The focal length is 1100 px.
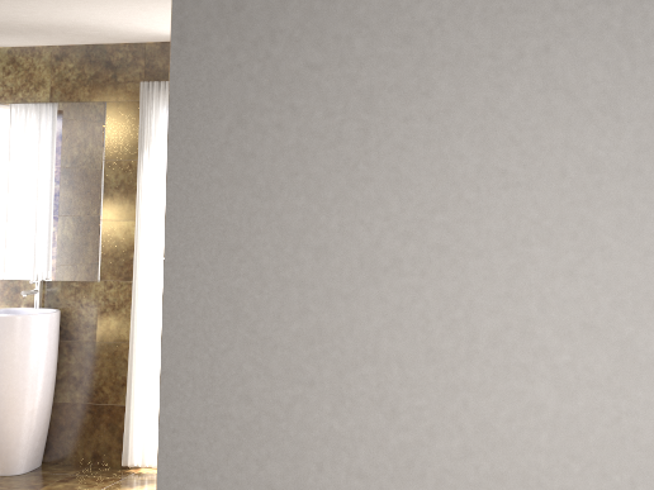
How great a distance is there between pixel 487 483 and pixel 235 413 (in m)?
0.54

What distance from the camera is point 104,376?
679 cm

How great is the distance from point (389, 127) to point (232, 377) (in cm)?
62

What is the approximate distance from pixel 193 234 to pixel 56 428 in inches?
189

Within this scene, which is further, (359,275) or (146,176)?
(146,176)

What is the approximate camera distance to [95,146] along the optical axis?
6.77 meters

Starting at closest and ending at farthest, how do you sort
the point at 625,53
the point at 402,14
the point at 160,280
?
1. the point at 625,53
2. the point at 402,14
3. the point at 160,280

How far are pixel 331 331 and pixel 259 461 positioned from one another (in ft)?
1.00

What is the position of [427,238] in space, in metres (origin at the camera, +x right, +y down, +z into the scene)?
(0.20, -0.01, 2.24)

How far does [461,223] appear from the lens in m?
2.21

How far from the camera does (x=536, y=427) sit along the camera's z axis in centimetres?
218

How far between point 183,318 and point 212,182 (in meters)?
0.29

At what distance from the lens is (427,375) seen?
7.37ft

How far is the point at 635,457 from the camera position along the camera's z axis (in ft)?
6.98

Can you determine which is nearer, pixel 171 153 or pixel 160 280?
pixel 171 153

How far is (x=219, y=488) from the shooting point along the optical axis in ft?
7.86

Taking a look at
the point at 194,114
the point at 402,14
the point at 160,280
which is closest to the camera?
the point at 402,14

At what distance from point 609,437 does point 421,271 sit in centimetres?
48

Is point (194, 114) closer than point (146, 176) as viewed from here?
Yes

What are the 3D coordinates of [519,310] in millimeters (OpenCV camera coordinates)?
(379, 128, 2185)

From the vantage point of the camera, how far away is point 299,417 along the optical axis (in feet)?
7.66

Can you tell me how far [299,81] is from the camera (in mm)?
2312

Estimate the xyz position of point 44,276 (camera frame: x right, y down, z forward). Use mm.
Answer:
(-1690, 168, 6896)
